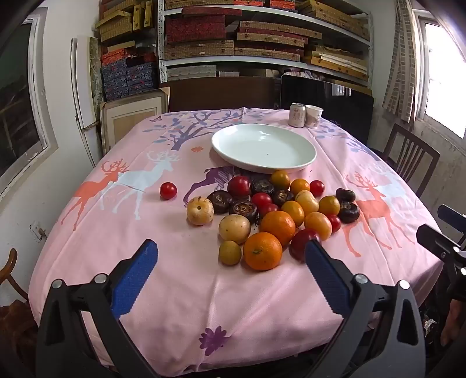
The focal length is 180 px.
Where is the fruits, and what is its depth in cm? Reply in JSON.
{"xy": [271, 215], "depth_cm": 22.0}
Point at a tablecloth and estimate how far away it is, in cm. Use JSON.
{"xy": [180, 279], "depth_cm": 18.6}
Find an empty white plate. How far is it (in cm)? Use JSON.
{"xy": [264, 146], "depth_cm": 45.6}
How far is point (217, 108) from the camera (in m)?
1.298
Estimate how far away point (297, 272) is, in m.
0.188
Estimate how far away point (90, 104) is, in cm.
103.5
